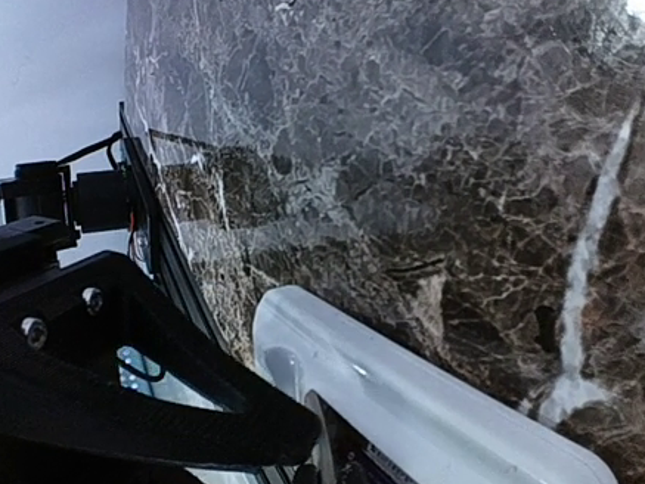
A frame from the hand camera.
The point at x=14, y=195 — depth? 39.6cm.
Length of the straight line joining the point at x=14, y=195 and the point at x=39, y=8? 28.2cm.
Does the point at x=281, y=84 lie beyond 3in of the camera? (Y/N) Y.
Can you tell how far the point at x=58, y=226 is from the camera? 13.2cm.
